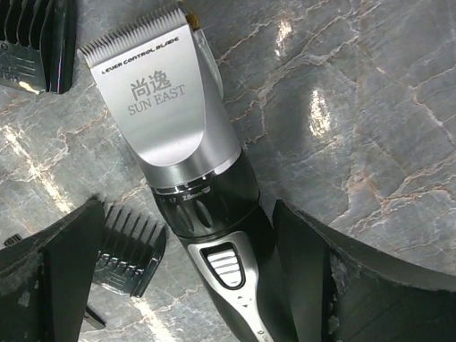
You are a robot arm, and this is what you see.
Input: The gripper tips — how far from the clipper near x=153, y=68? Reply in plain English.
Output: I'd put it at 2.4 inches.
